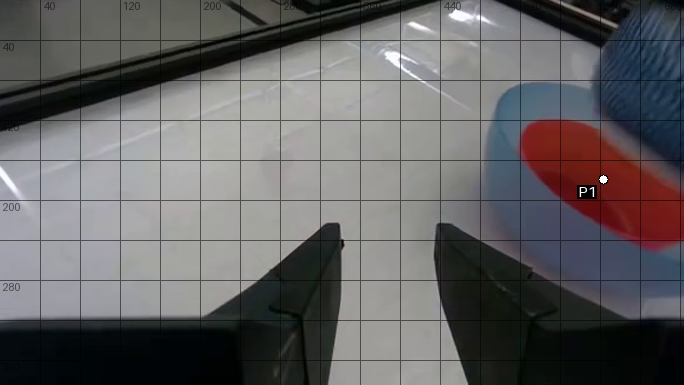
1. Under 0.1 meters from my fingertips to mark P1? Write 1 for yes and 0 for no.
0
